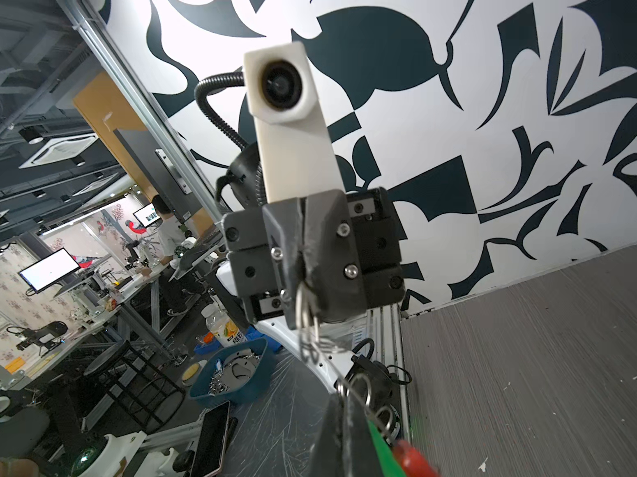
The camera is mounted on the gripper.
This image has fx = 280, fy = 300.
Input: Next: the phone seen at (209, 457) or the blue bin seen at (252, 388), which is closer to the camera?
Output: phone
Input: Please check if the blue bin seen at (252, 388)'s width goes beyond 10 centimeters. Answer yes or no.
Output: Yes.
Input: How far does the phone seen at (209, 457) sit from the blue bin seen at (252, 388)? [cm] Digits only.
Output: 15.1
